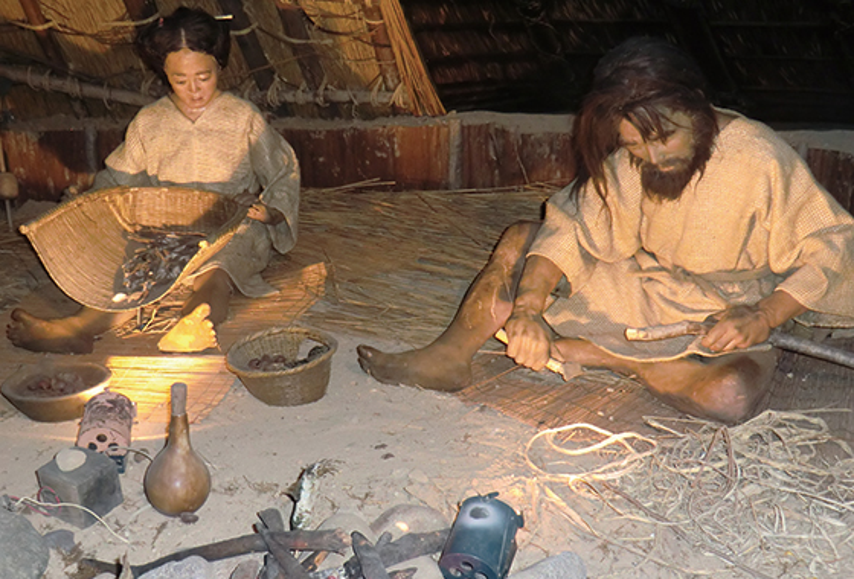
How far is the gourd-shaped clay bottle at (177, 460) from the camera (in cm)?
238.5
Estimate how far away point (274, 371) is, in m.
3.02
